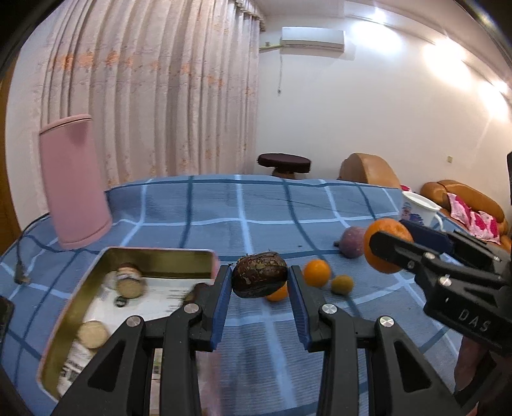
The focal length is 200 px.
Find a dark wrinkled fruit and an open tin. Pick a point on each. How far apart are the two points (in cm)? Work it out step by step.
Dark wrinkled fruit: pixel (258, 278), depth ≈ 11.2 cm
Open tin: pixel (134, 259), depth ≈ 20.7 cm
Difference across the image ≈ 15.4 cm
Depth difference = 20.7 − 11.2 = 9.5 cm
Total distance = √(difference across the image² + depth difference²) = √(15.4² + 9.5²) = 18.1 cm
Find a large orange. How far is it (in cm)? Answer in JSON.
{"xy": [393, 227], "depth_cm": 12.8}
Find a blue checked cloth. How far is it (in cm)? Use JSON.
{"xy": [256, 218], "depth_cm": 38.1}
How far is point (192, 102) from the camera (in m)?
1.241
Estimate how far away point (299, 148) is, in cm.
246.1
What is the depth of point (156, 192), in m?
0.374
